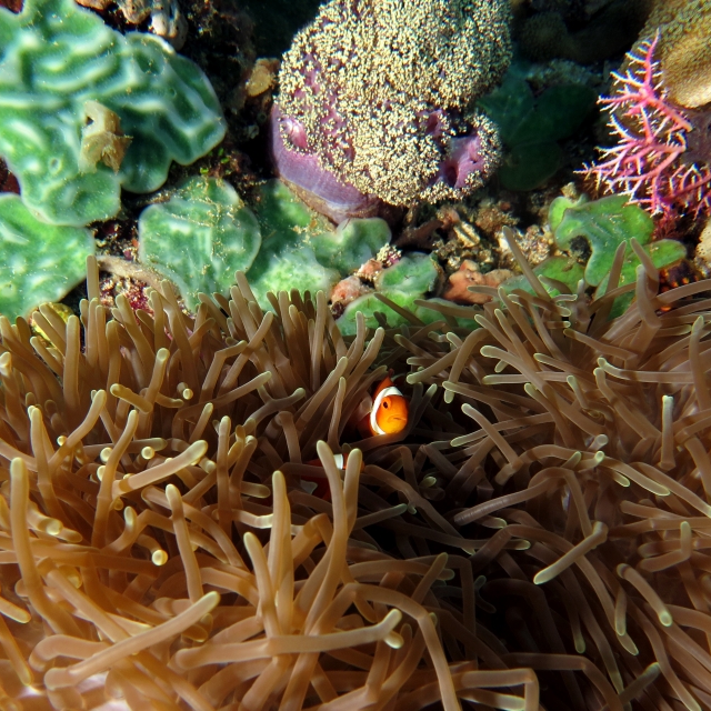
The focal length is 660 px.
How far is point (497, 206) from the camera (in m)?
0.483
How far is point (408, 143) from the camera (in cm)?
40.8
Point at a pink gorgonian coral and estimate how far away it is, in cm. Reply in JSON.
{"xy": [650, 142], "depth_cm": 42.2}
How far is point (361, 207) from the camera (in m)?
0.446
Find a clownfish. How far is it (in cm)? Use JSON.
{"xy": [369, 426], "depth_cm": 33.1}
